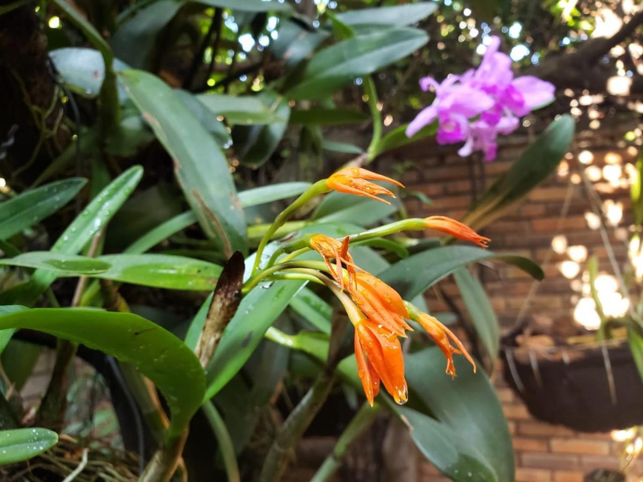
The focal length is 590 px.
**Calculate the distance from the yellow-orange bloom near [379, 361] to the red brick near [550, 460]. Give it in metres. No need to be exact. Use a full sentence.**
From the yellow-orange bloom near [379, 361] to the red brick near [550, 460] it is 1.70 metres.

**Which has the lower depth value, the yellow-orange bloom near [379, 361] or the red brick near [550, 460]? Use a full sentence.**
Measured from the camera, the closer of the yellow-orange bloom near [379, 361] and the red brick near [550, 460] is the yellow-orange bloom.

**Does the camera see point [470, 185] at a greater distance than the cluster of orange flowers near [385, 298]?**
yep

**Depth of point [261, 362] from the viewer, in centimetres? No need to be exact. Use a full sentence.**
In camera coordinates, point [261, 362] has a depth of 75 centimetres.

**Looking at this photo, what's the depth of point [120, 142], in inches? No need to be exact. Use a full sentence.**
From the lens, point [120, 142] is about 31 inches away.

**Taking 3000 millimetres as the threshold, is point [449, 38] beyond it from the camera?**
nope

